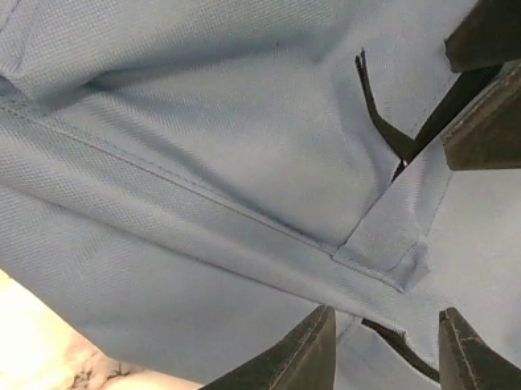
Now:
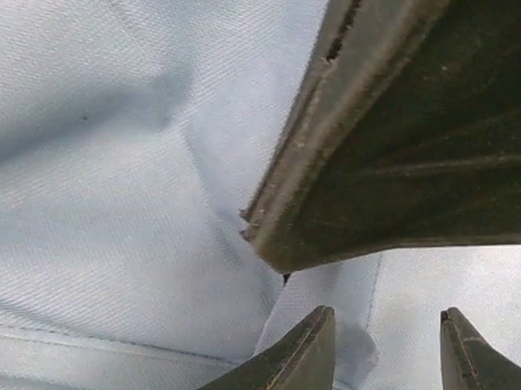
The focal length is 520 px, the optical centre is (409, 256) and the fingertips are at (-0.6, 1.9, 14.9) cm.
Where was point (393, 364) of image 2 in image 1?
[442, 274]
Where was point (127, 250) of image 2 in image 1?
[282, 140]
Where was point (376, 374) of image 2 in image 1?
[429, 278]
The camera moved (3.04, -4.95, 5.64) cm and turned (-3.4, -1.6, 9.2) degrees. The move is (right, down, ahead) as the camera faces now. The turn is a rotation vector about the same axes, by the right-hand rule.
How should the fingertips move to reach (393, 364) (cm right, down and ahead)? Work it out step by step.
In image 1: (442, 274)
Lens distortion: small
With the camera's turn undone = (442, 274) rotated by (3.4, 1.6, -9.2) degrees = (457, 237)
Shift in y = 237 − 364 = -127 px
Pixels from centre = 237 − 256 = -19 px
Depth = (focal length × move down − pixels from centre × move ahead) / shift = (520 × (-4.95) − (-19) × 5.64) / (-127) = (-2574 − (-107.16)) / (-127) = -2466.84 / (-127) = 19.4 cm
Right of the camera = (x − centre x) × depth / focal length = (393 − 409) × 19.4 / 520 = -0.6 cm
Down from the camera = (y − centre y) × depth / focal length = (364 − 256) × 19.4 / 520 = 4.0 cm
From the fingertips = (right, down, depth) − fingertips = (-0.6, 4.0, 19.4) − (-0.6, 1.9, 14.9) = (0.0, 2.1, 4.5) cm
Between the fingers? no
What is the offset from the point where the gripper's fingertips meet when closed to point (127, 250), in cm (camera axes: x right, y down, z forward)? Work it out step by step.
In image 1: (282, 140)
Lens distortion: small
With the camera's turn undone = (282, 140) rotated by (3.4, 1.6, -9.2) degrees = (276, 129)
Shift in x = 276 − 127 = 149 px
Pixels from centre = 276 − 409 = -133 px
Depth = (focal length × move right − pixels from centre × move ahead) / shift = (520 × 3.04 − (-133) × 5.64) / 149 = (1580.8 − (-750.12)) / 149 = 2330.92 / 149 = 15.6 cm
Right of the camera = (x − centre x) × depth / focal length = (127 − 409) × 15.6 / 520 = -8.5 cm
Down from the camera = (y − centre y) × depth / focal length = (250 − 256) × 15.6 / 520 = -0.2 cm
From the fingertips = (right, down, depth) − fingertips = (-8.5, -0.2, 15.6) − (-0.6, 1.9, 14.9) = (-7.9, -2.1, 0.7) cm
Between the fingers? no
